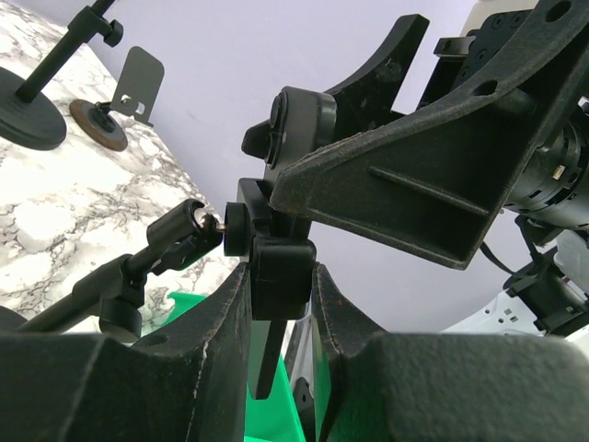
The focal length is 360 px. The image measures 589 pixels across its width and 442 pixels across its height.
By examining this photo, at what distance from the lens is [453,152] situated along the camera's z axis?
0.13 meters

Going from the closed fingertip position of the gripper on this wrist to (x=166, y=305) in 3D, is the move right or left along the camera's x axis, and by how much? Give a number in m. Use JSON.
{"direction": "left", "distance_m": 0.150}

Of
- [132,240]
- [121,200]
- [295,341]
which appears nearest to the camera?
[132,240]

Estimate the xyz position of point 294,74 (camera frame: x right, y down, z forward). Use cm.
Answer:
(-0.7, -29.1, 69.2)

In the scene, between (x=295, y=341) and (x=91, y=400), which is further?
(x=295, y=341)

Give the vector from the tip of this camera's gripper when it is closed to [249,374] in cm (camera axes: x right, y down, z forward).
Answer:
(-1.4, 4.5, 0.6)

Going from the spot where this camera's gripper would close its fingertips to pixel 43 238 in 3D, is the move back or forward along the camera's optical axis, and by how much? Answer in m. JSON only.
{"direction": "forward", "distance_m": 0.190}

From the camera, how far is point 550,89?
0.394ft

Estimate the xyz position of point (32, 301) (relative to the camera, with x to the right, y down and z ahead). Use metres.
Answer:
(-0.217, 0.062, 0.292)

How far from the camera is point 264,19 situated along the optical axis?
68.1 cm

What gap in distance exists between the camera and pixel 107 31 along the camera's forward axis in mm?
389

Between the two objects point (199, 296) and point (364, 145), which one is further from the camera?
point (199, 296)

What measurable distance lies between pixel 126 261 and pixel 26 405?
0.439 ft

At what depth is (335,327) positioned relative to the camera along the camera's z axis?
0.267 feet

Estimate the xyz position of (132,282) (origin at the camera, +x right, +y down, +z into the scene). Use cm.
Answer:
(-7.1, 2.4, 15.4)

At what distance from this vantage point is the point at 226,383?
0.291 feet

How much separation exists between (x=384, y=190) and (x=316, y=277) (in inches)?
1.62

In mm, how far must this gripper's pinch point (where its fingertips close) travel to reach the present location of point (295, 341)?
563

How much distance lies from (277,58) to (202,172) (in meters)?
0.27

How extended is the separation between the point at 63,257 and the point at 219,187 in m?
0.43

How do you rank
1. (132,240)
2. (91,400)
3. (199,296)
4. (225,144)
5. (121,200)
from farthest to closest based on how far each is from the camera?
1. (225,144)
2. (121,200)
3. (132,240)
4. (199,296)
5. (91,400)

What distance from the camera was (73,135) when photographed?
47.8cm

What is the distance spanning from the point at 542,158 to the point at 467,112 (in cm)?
7.5

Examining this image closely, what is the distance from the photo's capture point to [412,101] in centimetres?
66.5

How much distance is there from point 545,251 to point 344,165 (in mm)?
439

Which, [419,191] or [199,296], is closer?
[419,191]

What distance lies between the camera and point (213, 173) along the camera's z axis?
0.75 meters
